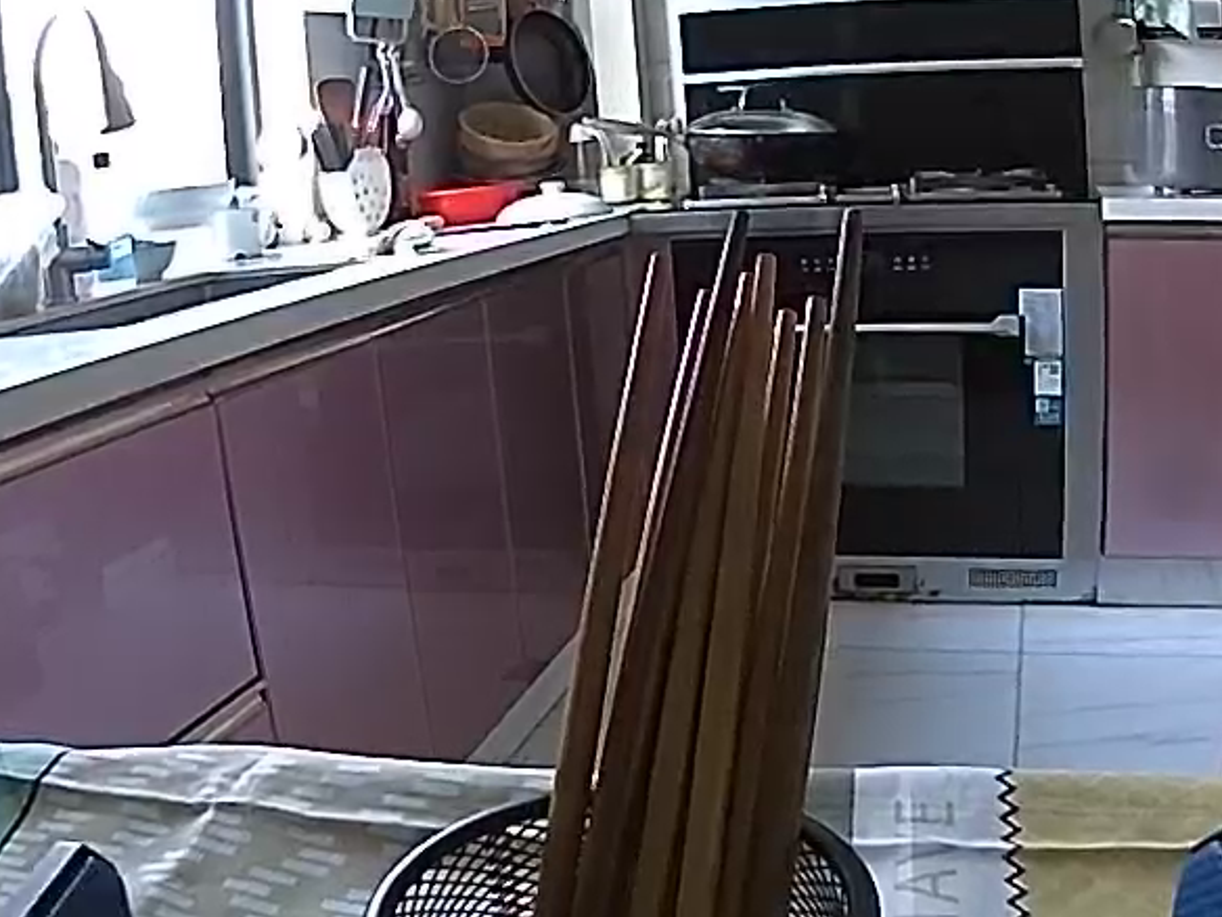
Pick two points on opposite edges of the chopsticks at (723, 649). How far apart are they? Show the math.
True span ≈ 4.8 cm
Endpoints: (582, 628), (822, 665)
Apparent span = √((822 - 582)² + (665 - 628)²) = 243 px
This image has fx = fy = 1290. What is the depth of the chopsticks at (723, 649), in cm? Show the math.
Depth = focal length × true span / apparent span = 1290 × 4.8 / 243 = 25.5 cm
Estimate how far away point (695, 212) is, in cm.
243.4
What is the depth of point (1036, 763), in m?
1.85
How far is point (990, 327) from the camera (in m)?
2.31
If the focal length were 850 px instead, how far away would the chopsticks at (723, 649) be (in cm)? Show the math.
Depth = focal length × true span / apparent span = 850 × 4.8 / 243 = 16.8 cm
